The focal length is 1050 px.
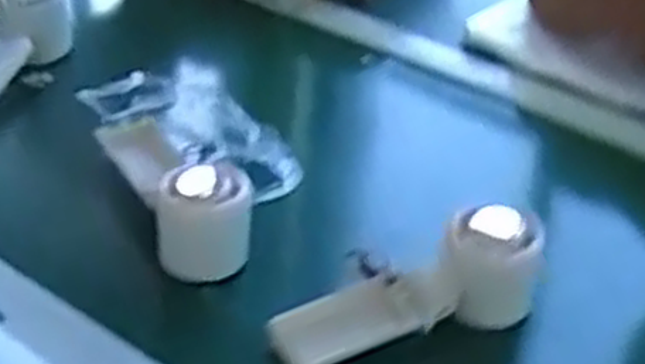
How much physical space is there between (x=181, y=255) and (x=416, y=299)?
0.14 metres

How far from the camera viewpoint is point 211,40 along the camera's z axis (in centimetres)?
117.8

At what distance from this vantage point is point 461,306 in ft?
2.06

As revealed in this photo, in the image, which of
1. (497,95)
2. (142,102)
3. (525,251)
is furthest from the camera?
(497,95)

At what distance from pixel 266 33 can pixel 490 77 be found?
0.904 feet

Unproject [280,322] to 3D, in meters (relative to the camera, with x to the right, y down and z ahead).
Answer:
(-0.024, 0.081, 0.612)

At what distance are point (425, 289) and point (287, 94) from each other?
0.60 m

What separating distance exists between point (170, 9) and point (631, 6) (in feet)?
1.70

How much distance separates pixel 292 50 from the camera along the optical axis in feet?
3.63

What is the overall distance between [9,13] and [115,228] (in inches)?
8.28

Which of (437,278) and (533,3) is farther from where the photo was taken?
(533,3)

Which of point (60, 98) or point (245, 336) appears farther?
point (60, 98)

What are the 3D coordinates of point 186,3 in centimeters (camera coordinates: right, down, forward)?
(-14.9, -19.4, 114.2)

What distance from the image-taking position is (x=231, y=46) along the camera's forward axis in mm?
1169

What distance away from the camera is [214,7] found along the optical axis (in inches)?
43.93

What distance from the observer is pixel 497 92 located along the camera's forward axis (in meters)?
0.92

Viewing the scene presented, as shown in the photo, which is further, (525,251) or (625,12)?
(625,12)

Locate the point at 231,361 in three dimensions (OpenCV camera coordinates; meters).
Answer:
(-0.059, 0.116, 0.678)

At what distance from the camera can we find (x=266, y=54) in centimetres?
116.0

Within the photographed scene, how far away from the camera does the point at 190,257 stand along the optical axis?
0.64 meters

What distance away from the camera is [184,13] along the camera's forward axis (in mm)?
1163

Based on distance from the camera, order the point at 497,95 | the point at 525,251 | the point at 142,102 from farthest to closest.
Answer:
the point at 497,95
the point at 142,102
the point at 525,251

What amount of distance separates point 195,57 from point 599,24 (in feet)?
1.62
